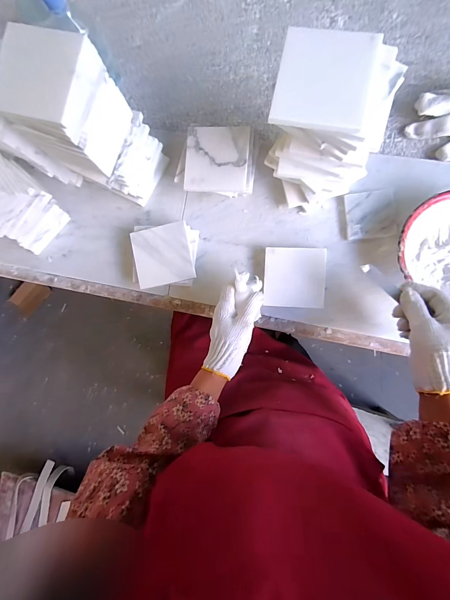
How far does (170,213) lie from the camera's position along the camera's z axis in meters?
0.52

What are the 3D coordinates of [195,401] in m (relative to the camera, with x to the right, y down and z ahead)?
(-0.040, 0.137, 0.365)

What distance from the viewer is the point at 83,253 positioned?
21.32 inches

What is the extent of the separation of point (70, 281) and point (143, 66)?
1.467 feet

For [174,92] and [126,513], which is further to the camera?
[174,92]

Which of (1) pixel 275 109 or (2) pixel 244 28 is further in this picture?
(2) pixel 244 28

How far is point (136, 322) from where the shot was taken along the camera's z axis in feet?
4.52

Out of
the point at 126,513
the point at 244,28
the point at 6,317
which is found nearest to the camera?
the point at 126,513

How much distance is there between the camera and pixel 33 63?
316 millimetres

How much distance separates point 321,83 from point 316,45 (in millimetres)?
38

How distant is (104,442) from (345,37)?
1664 mm

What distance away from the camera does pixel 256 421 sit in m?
0.40

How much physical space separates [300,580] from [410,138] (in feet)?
2.02

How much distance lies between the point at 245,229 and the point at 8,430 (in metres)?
1.81

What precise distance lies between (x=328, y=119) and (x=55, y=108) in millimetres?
297

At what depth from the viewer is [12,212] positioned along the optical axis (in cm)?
45.4

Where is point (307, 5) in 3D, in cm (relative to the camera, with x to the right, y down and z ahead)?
(15.2, -53.8, 52.5)

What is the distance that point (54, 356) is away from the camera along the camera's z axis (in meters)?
1.50

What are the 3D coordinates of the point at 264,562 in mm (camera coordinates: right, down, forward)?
(26, 177, 178)

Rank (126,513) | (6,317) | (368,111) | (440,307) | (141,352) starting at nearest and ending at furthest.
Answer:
(126,513) → (368,111) → (440,307) → (141,352) → (6,317)

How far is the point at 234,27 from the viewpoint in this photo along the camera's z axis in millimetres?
538

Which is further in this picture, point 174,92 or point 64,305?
point 64,305

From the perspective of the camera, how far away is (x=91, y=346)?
1.58m
